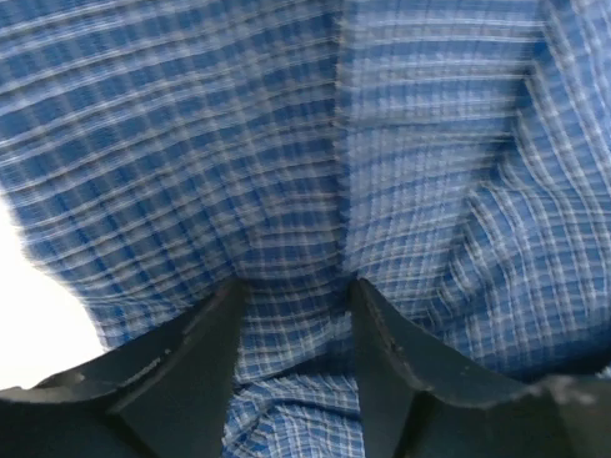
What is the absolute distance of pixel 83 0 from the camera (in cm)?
10.0

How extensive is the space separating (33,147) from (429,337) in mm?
92

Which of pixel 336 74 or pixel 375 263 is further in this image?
pixel 375 263

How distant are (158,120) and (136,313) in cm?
5.2

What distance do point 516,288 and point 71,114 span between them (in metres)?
0.14

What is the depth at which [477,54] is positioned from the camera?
120 mm

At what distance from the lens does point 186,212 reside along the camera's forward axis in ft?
0.41

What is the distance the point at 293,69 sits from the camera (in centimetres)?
11.7

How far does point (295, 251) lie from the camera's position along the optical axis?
0.14m

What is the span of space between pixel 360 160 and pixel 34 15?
78mm

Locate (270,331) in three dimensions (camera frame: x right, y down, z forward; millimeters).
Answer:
(-11, 31, 149)

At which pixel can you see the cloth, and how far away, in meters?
(414, 114), 0.124 meters

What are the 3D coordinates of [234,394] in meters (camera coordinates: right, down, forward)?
(-0.022, 0.052, 0.154)

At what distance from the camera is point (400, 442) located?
0.203ft

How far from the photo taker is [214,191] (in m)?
0.13

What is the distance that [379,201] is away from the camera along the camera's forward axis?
0.13 m

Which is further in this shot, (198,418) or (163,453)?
(198,418)

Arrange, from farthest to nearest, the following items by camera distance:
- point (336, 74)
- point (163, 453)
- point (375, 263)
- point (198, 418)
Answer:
1. point (375, 263)
2. point (336, 74)
3. point (198, 418)
4. point (163, 453)
